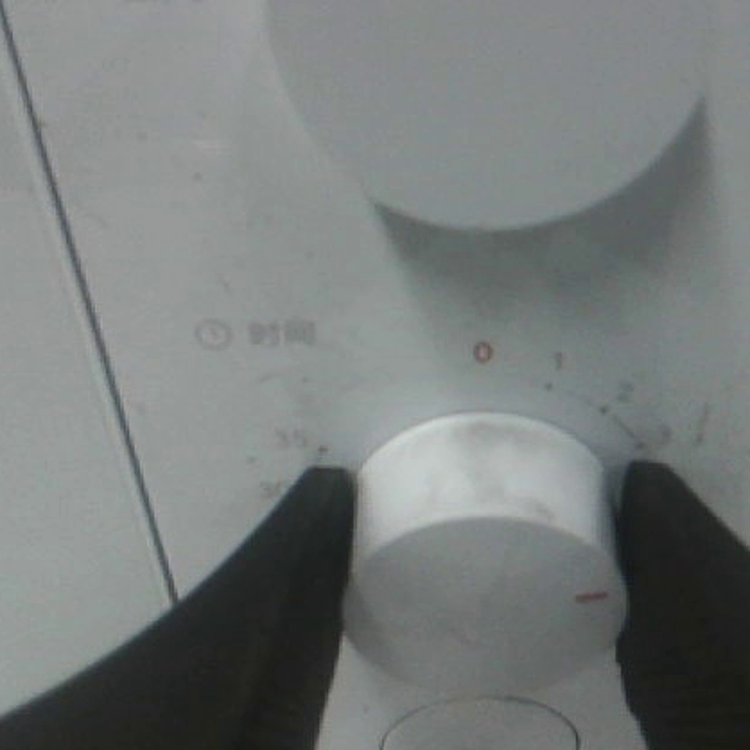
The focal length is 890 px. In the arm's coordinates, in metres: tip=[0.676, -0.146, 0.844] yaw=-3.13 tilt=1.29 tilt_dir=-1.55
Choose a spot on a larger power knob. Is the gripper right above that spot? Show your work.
Larger power knob: at (487, 52)
Where the gripper would land: (477, 528)
Offset right in the image ≈ 0.003 m
Offset up in the image ≈ -0.008 m, ignoring height (the point only appears above the landing spot because of the viewpoint)
Image right, in the arm's axes = (cos(yaw), sin(yaw)) = (cos(-3.13), sin(-3.13)) = (-1.000, -0.012)
Image up, in the arm's axes = (-sin(yaw), cos(yaw)) = (0.012, -1.000)
Move = offset right × image right + offset up × image up = 0.003 × (-1.000, -0.012) + (-0.008) × (0.012, -1.000) = (-0.003, 0.008) m
Target = tip + move = (0.676, -0.146) + (-0.003, 0.008) = (0.673, -0.138) m
Distance to move = √((-0.003)² + 0.008²) = 0.009 m
Lined up (within 0.02 m)? 0.009 < 0.02, so yes
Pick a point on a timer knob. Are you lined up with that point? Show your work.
Timer knob: at (479, 548)
Where the gripper would land: (477, 528)
Offset right in the image ≈ 0.001 m
Offset up in the image ≈ -0.010 m
Image right, in the arm's axes = (cos(yaw), sin(yaw)) = (cos(-3.13), sin(-3.13)) = (-1.000, -0.012)
Image up, in the arm's axes = (-sin(yaw), cos(yaw)) = (0.012, -1.000)
Move = offset right × image right + offset up × image up = 0.001 × (-1.000, -0.012) + (-0.010) × (0.012, -1.000) = (-0.001, 0.010) m
Target = tip + move = (0.676, -0.146) + (-0.001, 0.010) = (0.675, -0.136) m
Distance to move = √((-0.001)² + 0.010²) = 0.010 m
Lined up (within 0.02 m)? 0.010 < 0.02, so yes
